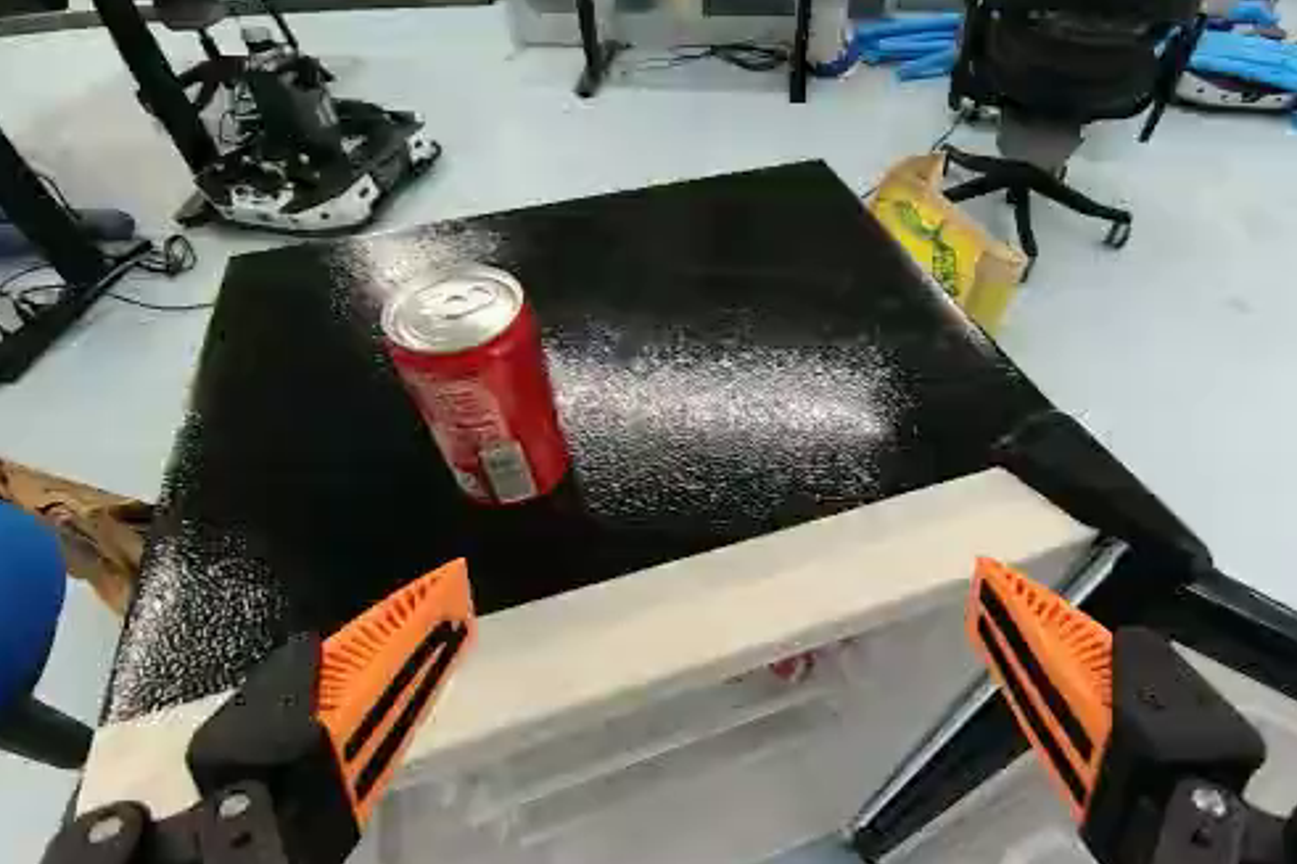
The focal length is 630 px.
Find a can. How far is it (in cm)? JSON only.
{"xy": [482, 384], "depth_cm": 24.7}
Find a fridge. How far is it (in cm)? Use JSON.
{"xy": [640, 262], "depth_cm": 44.5}
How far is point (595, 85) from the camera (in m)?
2.585
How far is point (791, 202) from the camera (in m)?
0.496
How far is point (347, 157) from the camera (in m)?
1.950
